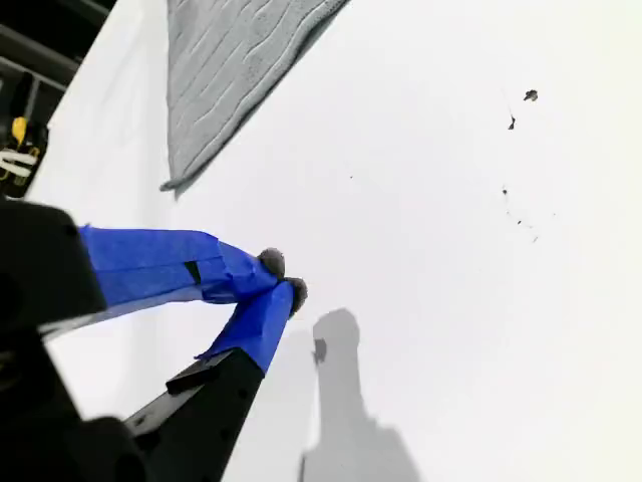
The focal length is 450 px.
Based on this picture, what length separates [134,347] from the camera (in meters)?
0.269

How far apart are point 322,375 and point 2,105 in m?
2.420

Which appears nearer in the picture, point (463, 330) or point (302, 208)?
point (463, 330)

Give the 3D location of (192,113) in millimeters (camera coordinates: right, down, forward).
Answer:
(-87, -83, 297)

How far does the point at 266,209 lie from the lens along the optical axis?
207 millimetres

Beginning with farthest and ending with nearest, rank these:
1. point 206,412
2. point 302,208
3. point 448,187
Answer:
1. point 302,208
2. point 448,187
3. point 206,412

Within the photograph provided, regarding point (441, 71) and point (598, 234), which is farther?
point (441, 71)

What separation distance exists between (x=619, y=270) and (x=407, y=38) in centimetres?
11.4

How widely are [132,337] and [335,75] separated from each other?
0.637 ft

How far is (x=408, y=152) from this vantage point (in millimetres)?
155

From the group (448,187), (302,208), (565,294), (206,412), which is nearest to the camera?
(206,412)

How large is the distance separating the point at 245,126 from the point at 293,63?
4.2cm

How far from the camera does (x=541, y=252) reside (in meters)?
0.114

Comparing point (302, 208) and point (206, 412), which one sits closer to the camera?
point (206, 412)

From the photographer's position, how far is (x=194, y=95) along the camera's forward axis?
303 mm

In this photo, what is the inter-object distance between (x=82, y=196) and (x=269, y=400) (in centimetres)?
38.2

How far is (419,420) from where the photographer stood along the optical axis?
0.125 metres

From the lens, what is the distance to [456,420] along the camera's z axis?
0.387 feet

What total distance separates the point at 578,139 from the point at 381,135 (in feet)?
0.225

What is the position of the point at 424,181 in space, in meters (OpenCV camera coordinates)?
(0.032, -0.019, 0.147)

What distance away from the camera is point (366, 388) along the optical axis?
140mm

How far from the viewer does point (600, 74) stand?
0.379 ft

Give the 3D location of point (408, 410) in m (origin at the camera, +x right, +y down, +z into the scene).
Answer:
(0.024, 0.048, 0.128)
